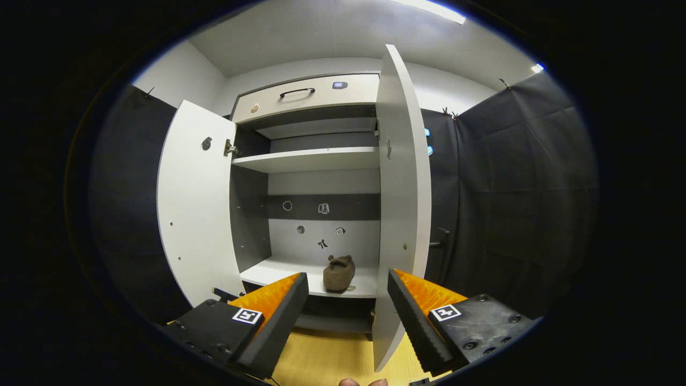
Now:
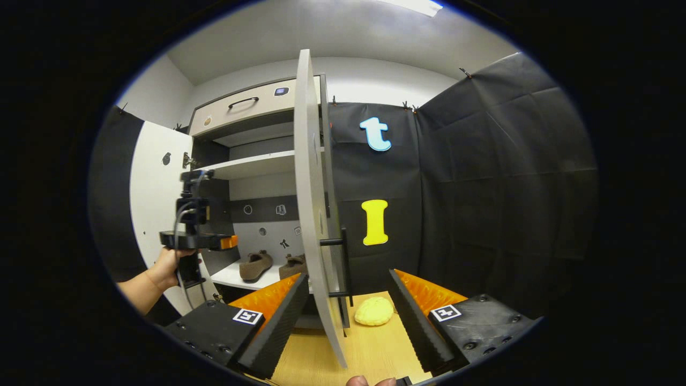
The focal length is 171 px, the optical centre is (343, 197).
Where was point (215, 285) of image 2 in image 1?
[243, 283]
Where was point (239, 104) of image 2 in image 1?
[292, 93]
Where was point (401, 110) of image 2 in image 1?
[441, 116]
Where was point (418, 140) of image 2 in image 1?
[458, 147]
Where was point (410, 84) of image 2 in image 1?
[448, 90]
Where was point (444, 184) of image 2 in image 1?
[481, 194]
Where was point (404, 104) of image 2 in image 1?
[444, 110]
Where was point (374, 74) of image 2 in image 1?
[414, 78]
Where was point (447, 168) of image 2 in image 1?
[486, 178]
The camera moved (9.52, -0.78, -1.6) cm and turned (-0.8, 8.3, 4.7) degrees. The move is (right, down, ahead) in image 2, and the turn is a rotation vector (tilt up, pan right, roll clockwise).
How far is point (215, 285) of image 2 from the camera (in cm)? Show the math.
In image 1: (243, 283)
Lens distortion: too large to triangulate
Depth ≈ 43.6 cm
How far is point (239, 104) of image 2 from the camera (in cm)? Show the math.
In image 1: (292, 93)
Lens distortion: too large to triangulate
Depth ≈ 41.7 cm
